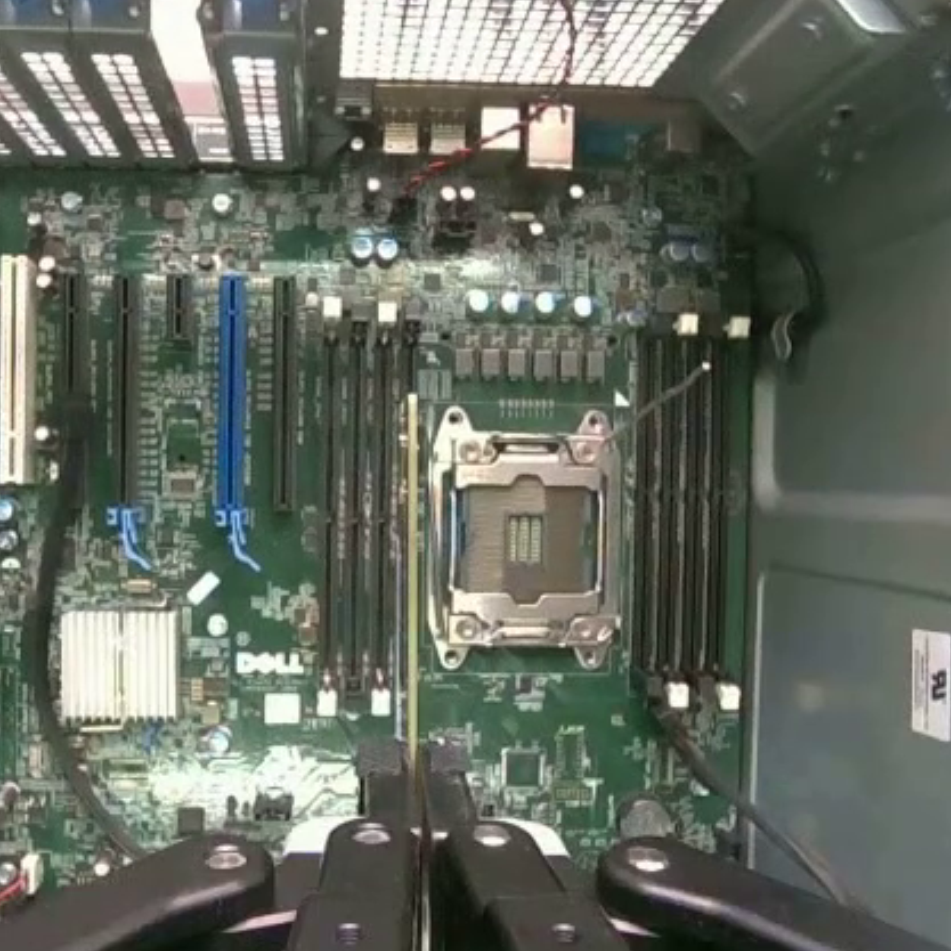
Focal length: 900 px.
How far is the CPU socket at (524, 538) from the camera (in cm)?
35.7
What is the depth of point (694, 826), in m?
0.366
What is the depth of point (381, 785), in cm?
13.3
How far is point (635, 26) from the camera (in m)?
0.273
